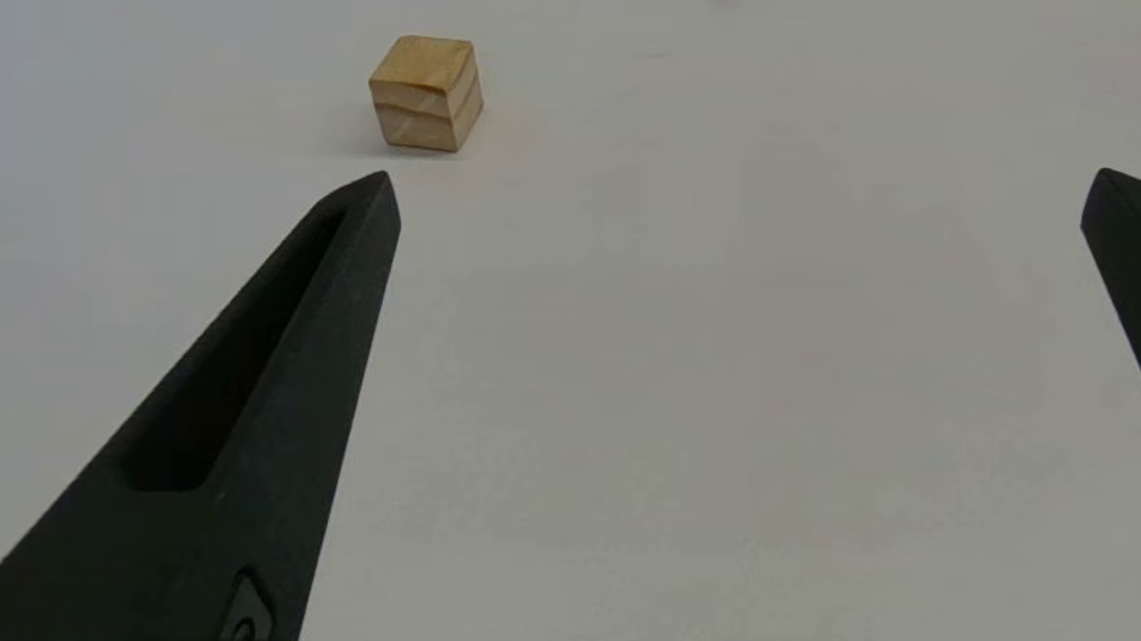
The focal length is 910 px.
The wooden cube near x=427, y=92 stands 2.4cm high.
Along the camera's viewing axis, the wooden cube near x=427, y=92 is 27.0cm out.
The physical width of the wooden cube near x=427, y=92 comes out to 3.3cm.
